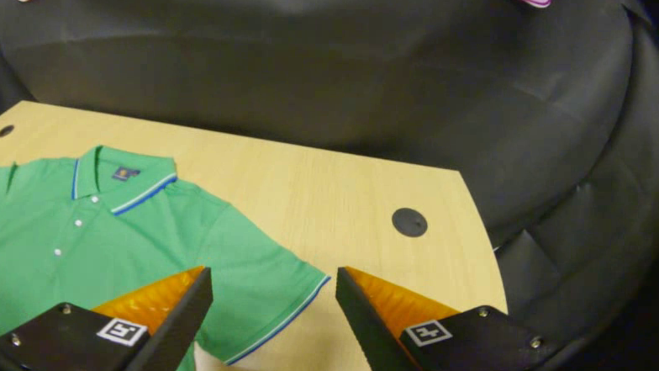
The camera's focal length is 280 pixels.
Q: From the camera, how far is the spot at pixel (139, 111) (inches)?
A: 16.3 inches
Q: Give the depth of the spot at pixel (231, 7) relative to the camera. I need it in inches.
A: 11.1 inches
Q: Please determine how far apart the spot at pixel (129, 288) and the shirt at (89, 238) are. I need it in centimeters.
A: 9.4 centimeters
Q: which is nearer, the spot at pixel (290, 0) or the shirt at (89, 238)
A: the shirt at (89, 238)
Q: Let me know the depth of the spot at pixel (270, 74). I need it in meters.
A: 0.367 meters
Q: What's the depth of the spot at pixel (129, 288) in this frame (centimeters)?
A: 19.5 centimeters
